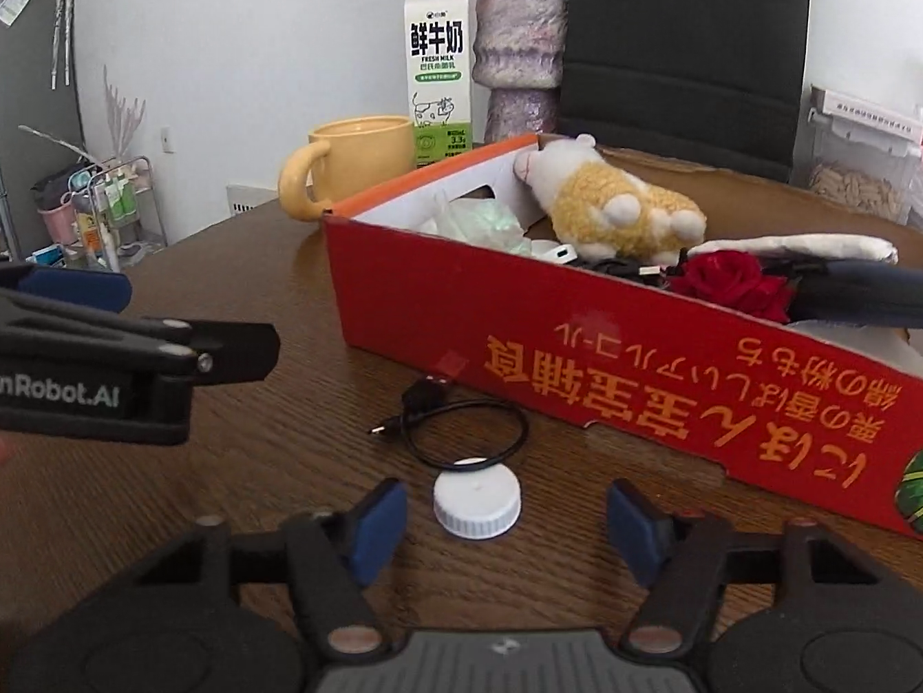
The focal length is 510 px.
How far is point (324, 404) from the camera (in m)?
0.216
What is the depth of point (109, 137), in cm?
143.8
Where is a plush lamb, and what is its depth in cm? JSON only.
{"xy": [610, 209], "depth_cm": 27.8}
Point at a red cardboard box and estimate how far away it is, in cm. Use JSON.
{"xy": [644, 367], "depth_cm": 17.2}
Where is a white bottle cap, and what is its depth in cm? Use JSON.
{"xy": [478, 503], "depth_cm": 16.5}
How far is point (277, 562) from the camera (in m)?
0.080
